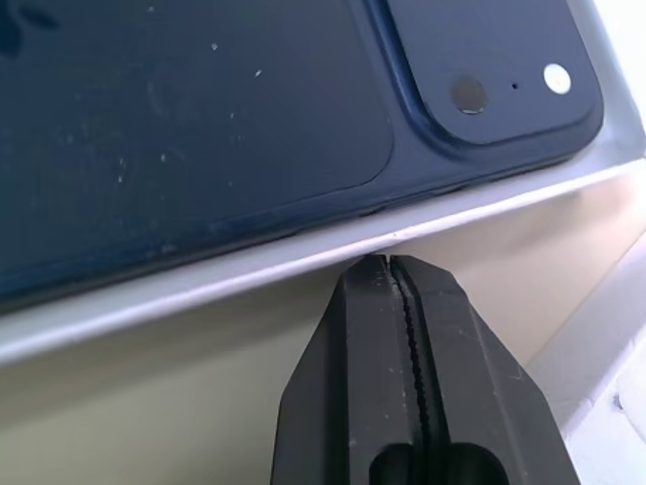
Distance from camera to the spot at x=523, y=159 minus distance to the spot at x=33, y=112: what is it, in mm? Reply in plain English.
24 mm farther.
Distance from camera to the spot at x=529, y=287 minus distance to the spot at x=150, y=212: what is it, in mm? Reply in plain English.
41 mm farther.
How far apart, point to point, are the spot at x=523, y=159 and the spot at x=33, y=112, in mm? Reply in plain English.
Around 79 mm, point to point.
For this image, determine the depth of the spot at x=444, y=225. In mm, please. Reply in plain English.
Maybe 91 mm.
